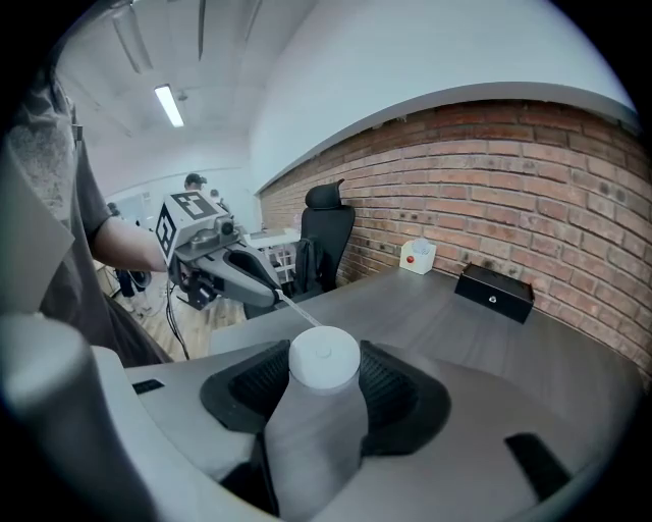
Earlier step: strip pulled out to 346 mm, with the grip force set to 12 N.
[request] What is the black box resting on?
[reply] The grey desk
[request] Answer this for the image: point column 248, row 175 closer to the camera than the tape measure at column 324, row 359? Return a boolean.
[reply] false
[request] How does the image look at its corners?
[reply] Dark, with fisheye vignetting
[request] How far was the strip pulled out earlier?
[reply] The strip was pulled out to 346 mm.
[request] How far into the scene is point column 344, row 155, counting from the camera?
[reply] roughly 89.0 centimeters
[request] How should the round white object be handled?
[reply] Hold it steady by its sides and pull the strip out gently.
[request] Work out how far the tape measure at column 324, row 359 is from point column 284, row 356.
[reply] roughly 2.6 centimeters
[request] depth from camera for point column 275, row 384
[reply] roughly 7.6 centimeters
